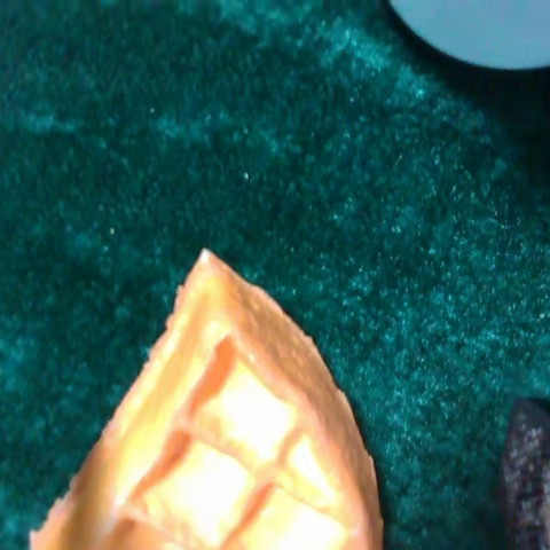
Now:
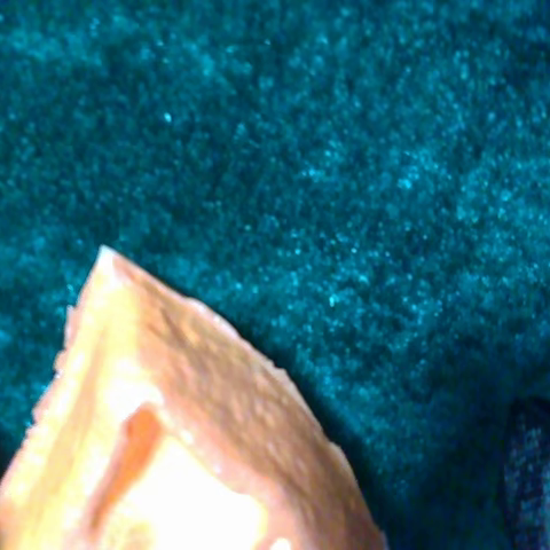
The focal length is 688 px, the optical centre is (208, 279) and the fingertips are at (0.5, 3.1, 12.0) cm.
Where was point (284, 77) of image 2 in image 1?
[321, 156]
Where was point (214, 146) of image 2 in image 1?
[274, 195]
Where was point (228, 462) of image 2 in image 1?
[274, 376]
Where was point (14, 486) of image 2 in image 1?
[133, 400]
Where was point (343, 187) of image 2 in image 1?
[356, 228]
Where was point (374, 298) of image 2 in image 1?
[372, 303]
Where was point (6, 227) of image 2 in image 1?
[138, 238]
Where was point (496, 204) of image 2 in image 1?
[457, 246]
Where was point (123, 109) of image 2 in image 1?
[218, 169]
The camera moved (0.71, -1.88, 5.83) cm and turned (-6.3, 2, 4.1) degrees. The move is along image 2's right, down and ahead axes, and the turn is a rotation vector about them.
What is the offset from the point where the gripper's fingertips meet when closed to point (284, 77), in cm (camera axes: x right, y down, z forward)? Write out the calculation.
In image 1: (321, 156)
Lens distortion: small
Without the rotation = (321, 156) rotated by (6.3, -2, -4.1) degrees = (287, 70)
Disparity in y = 70 − 77 = -7 px, too small to triangulate
Estimated depth ≈ 10.6 cm
Right of the camera = (x − centre x) × depth ÷ focal length = (284 − 208) × 10.6 ÷ 688 = 1.2 cm
Down from the camera = (y − centre y) × depth ÷ focal length = (77 − 279) × 10.6 ÷ 688 = -3.1 cm
Offset = (right, down, depth) − fingertips = (1.2, -3.1, 10.6) − (0.5, 3.1, 12.0) = (0.7, -6.2, -1.4) cm
Would closing now pinch that exact spot? no
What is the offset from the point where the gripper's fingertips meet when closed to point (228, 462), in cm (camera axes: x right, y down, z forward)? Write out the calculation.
In image 1: (274, 376)
Lens distortion: small
Without the rotation = (274, 376) rotated by (6.3, -2, -4.1) degrees = (253, 296)
Disparity in y = 296 − 462 = -166 px
Pixels from centre = 296 − 279 = 17 px
Depth = (focal length × move down − pixels from centre × move ahead) ÷ disparity = (688 × (-1.88) − 17 × 5.83) ÷ (-166) = (-1293.44 − 99.11) ÷ (-166) = -1392.55 ÷ (-166) = 8.4 cm
Right of the camera = (x − centre x) × depth ÷ focal length = (228 − 208) × 8.4 ÷ 688 = 0.2 cm
Down from the camera = (y − centre y) × depth ÷ focal length = (462 − 279) × 8.4 ÷ 688 = 2.2 cm
Offset = (right, down, depth) − fingertips = (0.2, 2.2, 8.4) − (0.5, 3.1, 12.0) = (-0.3, -0.9, -3.6) cm
Would closing now pinch that exact spot? no
